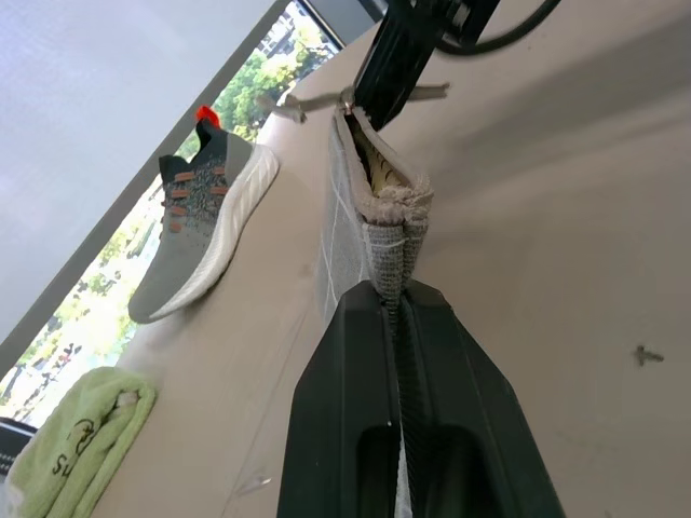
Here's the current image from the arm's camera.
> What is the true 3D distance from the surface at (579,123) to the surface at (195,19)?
0.794 m
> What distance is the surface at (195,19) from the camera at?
0.786 m
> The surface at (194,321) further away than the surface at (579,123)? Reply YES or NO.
YES
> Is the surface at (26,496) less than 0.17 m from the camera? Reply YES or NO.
NO
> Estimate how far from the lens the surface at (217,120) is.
0.452 m
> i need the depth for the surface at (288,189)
0.431 m
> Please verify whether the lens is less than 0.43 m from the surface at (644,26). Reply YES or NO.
YES
